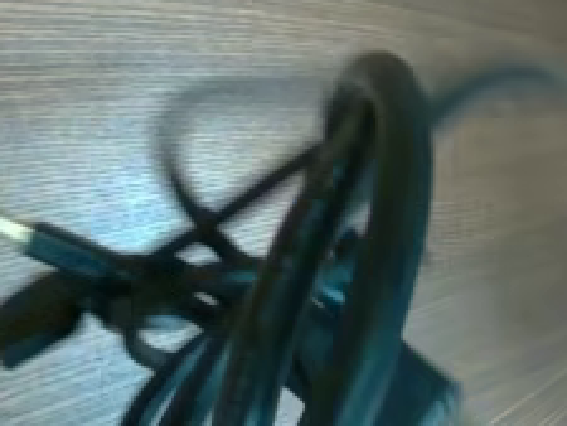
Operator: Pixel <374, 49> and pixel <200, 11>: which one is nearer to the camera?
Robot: Pixel <200, 11>.
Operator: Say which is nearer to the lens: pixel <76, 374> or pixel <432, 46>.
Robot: Pixel <76, 374>.
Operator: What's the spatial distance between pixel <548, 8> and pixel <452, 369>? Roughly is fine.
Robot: About 30 centimetres.
